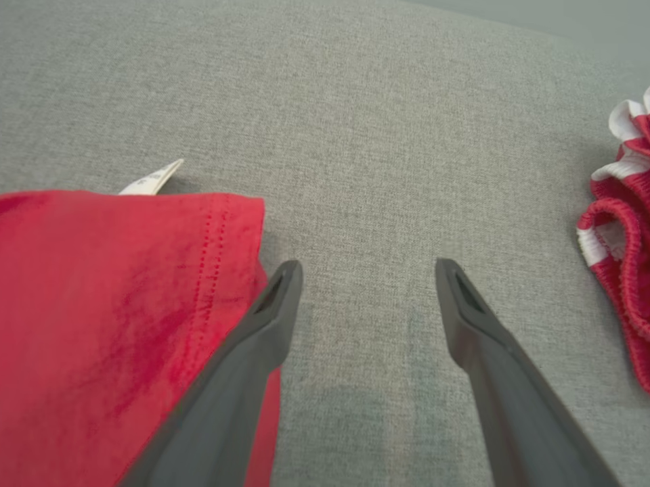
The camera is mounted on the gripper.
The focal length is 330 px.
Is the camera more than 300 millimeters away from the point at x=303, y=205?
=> no
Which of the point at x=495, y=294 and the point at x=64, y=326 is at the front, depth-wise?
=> Looks like the point at x=64, y=326.
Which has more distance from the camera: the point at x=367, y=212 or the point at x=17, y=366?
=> The point at x=367, y=212, I'd say.
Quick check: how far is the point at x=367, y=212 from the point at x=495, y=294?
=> Looks like 73 millimeters.
